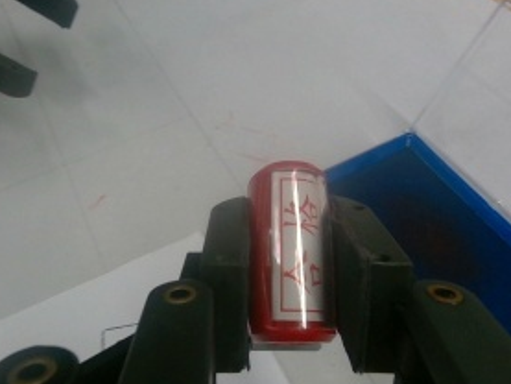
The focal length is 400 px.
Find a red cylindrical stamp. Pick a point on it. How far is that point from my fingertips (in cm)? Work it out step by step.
Where the fingertips would meet: at (283, 231), depth: about 11.2 cm
Red cylindrical stamp: at (292, 307), depth: about 8.6 cm
Forward = object depth - fingertip depth = 8.6 - 11.2 = -2.6 cm
Right of the fingertips: about 0.0 cm
Down from the fingertips: about 1.5 cm
Distance = sqrt(forward^2 + right^2 + down^2) = sqrt((-2.6)^2 + 0.0^2 + 1.5^2) = 3.0 cm
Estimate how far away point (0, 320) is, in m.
0.206
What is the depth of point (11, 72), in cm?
22.6
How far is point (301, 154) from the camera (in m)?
0.265
